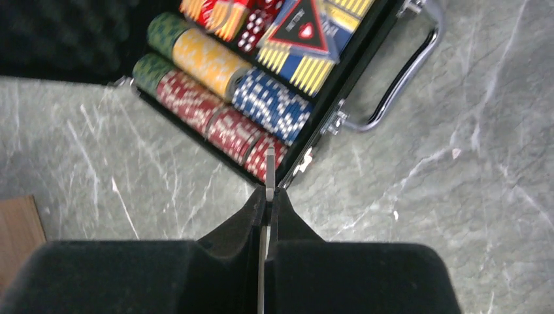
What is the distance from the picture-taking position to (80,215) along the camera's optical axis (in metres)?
0.44

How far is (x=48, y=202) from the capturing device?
1.523 ft

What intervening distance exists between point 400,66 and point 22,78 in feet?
1.03

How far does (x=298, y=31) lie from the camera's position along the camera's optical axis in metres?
0.23

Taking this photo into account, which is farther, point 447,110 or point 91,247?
point 447,110

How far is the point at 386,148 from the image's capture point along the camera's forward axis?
0.25m

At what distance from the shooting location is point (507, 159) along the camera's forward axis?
8.70 inches

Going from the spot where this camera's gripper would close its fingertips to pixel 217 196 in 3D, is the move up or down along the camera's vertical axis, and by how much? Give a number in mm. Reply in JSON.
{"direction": "down", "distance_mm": 29}

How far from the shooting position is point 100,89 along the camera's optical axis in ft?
1.23

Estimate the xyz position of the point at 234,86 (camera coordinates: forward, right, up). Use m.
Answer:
(0.256, -0.043, 0.063)

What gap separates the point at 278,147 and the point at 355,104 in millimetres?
80

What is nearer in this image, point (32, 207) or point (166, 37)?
point (166, 37)

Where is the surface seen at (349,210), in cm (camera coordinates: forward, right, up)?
(27.6, 6.5, -5.4)

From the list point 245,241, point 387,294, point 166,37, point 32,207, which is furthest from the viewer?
point 32,207

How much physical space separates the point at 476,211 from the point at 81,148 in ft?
1.61

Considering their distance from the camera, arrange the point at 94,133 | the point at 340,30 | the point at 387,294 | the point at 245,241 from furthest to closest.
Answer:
the point at 94,133
the point at 340,30
the point at 245,241
the point at 387,294

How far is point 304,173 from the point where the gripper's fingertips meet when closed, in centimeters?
14.0

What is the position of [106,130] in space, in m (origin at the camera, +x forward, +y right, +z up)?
(0.385, -0.241, 0.034)

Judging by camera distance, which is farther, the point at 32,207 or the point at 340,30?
the point at 32,207

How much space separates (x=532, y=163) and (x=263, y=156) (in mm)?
212

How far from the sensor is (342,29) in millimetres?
224

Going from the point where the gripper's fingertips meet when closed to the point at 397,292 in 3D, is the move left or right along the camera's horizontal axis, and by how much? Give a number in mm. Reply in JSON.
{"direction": "right", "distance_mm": 18}

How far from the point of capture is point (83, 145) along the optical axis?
408 mm

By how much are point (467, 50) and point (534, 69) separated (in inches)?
1.84

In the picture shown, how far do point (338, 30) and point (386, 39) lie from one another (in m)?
0.04

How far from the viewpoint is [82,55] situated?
26.1cm

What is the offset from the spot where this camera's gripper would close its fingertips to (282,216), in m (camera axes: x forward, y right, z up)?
(-0.051, 0.006, -0.002)
